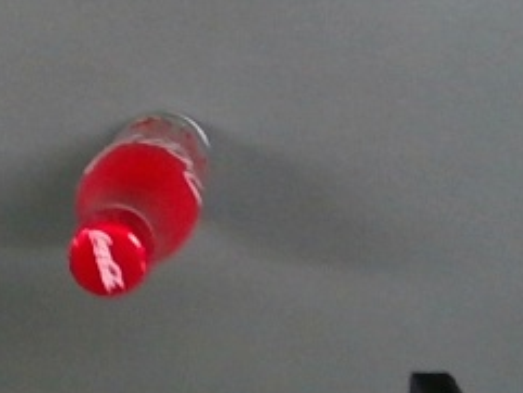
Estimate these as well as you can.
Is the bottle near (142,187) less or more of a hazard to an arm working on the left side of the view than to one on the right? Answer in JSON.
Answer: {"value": "more"}
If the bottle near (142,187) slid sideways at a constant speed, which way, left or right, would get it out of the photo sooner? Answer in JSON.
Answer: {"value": "left"}
